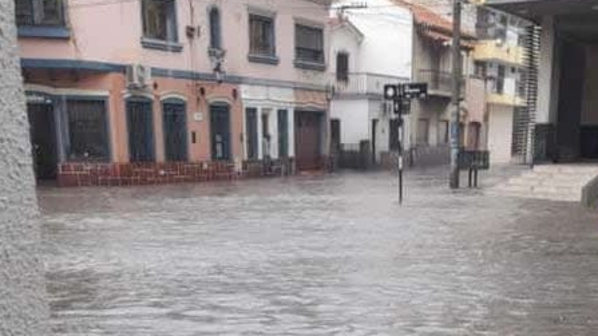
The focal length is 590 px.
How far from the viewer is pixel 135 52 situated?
1878 cm

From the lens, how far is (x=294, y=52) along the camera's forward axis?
78.7 ft

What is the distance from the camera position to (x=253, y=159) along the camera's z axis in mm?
22323

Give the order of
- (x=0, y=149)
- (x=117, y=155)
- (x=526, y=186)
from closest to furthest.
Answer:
(x=0, y=149) → (x=526, y=186) → (x=117, y=155)

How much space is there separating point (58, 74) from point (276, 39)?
834cm

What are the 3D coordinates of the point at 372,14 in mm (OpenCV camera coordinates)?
(3568, -7438, 27885)

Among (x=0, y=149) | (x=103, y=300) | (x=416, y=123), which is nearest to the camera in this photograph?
(x=0, y=149)

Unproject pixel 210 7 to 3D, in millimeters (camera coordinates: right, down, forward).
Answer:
(-3041, -5607, 20646)

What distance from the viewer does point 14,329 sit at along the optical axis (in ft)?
3.91

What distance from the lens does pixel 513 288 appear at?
608 centimetres

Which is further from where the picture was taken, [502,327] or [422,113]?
[422,113]

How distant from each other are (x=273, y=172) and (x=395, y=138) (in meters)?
8.70

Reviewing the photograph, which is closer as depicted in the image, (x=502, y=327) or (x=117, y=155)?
(x=502, y=327)

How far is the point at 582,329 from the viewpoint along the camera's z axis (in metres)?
4.70

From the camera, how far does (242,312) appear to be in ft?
18.3

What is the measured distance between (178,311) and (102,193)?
11.5m

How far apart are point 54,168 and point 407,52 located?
16244 mm

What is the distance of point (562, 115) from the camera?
1985cm

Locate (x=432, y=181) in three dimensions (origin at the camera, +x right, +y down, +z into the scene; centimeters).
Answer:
(454, 45, 1958)

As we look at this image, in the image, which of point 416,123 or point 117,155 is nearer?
point 117,155

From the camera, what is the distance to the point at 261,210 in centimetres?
1288

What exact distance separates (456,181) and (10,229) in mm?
16140

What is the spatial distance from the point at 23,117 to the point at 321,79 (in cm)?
2458
